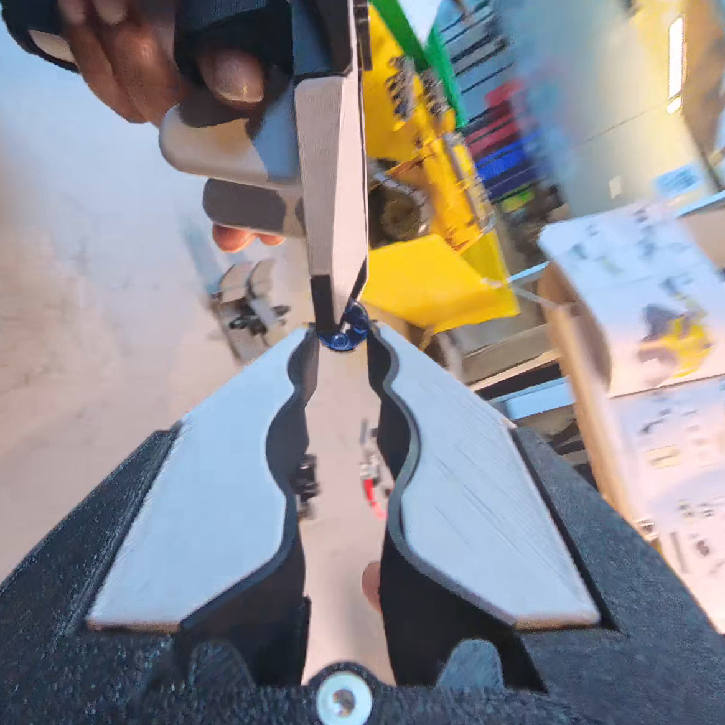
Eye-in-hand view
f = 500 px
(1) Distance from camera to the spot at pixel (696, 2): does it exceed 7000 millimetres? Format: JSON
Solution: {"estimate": false}
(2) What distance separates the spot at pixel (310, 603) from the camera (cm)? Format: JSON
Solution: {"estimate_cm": 27.0}
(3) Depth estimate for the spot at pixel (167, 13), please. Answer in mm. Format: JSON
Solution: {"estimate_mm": 162}
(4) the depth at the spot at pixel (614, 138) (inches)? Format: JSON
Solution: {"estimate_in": 170.9}
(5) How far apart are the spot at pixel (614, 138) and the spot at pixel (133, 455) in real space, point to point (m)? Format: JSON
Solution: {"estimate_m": 5.128}
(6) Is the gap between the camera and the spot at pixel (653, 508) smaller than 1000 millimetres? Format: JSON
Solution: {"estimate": true}
